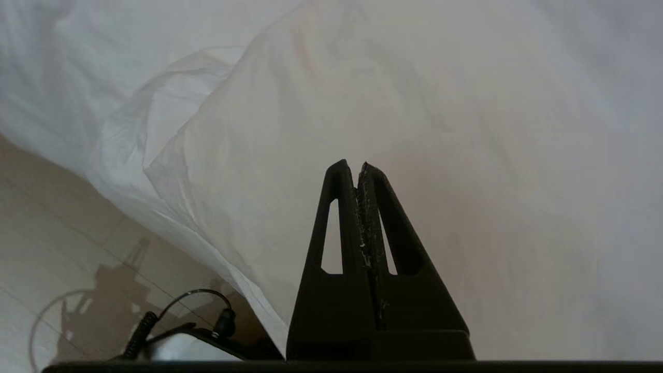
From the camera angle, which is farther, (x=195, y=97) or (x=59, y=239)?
(x=59, y=239)

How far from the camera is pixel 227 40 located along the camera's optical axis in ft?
0.909

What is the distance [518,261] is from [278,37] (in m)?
0.242

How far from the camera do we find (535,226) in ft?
0.717

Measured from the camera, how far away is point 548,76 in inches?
9.70

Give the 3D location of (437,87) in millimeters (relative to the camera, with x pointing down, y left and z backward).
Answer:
(-75, -79, -250)

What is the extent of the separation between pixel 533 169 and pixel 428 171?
0.070 meters

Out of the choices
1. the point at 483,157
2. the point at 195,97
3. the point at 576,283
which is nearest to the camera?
the point at 576,283

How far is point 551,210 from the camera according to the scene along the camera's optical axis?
216 mm

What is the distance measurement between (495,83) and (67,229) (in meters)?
1.038

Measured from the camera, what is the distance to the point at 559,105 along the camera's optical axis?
238 mm

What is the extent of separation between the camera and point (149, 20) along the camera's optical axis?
29.1 cm

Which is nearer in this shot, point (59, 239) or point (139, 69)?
point (139, 69)

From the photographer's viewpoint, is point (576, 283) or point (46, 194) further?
point (46, 194)

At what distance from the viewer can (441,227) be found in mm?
235

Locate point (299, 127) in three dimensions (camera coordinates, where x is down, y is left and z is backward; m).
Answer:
(-0.047, 0.026, -0.262)

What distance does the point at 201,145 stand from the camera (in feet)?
0.908

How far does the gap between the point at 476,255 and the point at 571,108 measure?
126mm

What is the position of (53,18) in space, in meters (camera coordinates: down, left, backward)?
(-0.161, 0.267, -0.318)

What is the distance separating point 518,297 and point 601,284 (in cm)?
4.5

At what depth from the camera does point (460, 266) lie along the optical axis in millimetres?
231

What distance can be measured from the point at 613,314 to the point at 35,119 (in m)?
0.584

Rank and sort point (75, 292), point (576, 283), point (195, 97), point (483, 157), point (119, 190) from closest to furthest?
point (576, 283) → point (483, 157) → point (195, 97) → point (119, 190) → point (75, 292)
